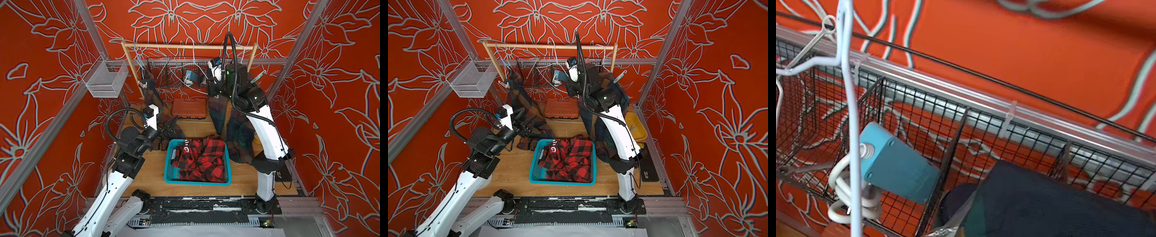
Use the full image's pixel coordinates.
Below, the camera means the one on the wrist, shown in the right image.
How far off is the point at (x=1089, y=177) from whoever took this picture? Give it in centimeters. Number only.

42.7

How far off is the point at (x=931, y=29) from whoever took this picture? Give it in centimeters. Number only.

40.7

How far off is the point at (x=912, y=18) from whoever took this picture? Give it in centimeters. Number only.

40.6

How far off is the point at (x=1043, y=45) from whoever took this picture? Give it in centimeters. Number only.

39.1

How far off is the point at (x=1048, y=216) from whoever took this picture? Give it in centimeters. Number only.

22.1

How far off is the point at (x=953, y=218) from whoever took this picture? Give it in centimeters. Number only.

36.4

